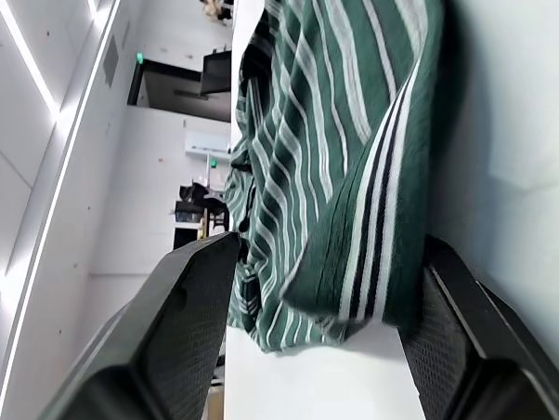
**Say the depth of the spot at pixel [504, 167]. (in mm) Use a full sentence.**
Looking through the camera, the spot at pixel [504, 167] is about 70 mm away.

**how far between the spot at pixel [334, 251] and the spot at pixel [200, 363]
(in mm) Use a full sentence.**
The actual distance between the spot at pixel [334, 251] and the spot at pixel [200, 363] is close to 45 mm.

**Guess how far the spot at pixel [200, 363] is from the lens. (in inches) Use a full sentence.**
The spot at pixel [200, 363] is at a depth of 2.8 in.

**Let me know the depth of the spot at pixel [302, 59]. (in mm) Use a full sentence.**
The spot at pixel [302, 59] has a depth from the camera of 170 mm.

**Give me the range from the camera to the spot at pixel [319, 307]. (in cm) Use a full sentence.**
The estimated depth of the spot at pixel [319, 307] from the camera is 7.8 cm.

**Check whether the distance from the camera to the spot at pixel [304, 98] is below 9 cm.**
no

